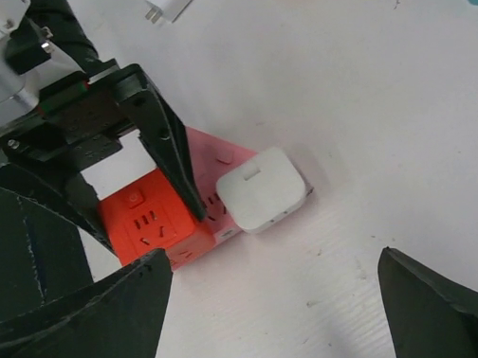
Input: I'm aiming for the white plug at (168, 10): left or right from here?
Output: left
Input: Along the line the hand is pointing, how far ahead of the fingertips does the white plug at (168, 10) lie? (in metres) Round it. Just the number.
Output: 0.42
